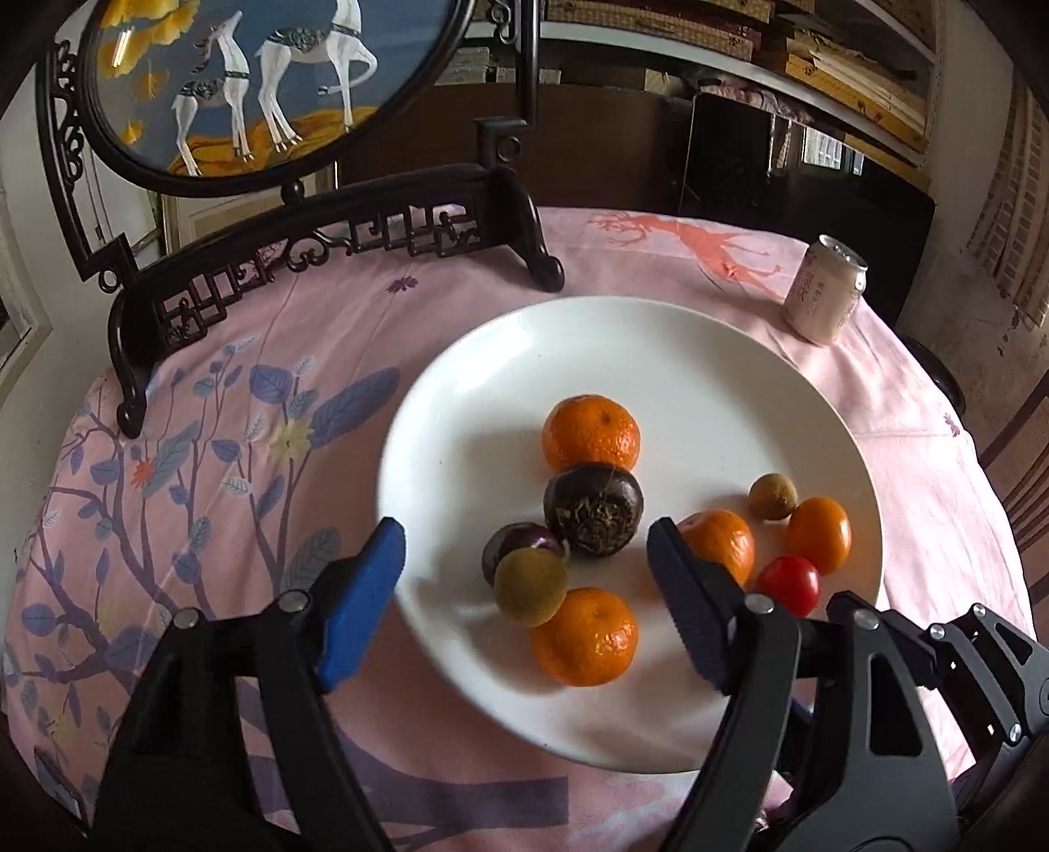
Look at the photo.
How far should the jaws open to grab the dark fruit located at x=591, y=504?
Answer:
Just about 39 millimeters.
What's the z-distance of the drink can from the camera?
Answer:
257 millimeters.
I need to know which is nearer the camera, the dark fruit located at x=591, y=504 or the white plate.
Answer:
That would be the dark fruit.
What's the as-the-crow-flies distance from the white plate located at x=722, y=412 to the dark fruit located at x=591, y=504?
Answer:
About 130 millimeters.
